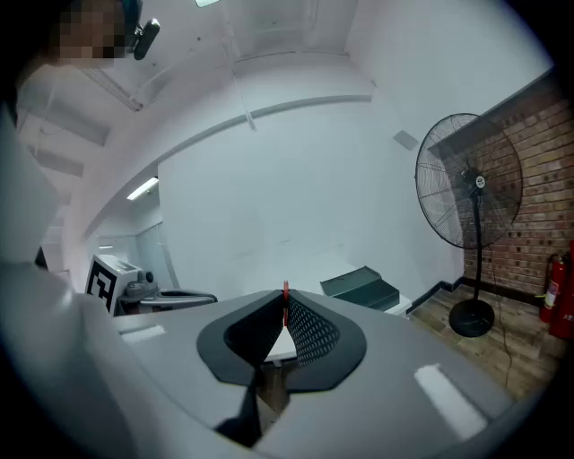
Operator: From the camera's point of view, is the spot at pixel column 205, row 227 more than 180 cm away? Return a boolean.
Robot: False
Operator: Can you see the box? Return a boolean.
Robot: True
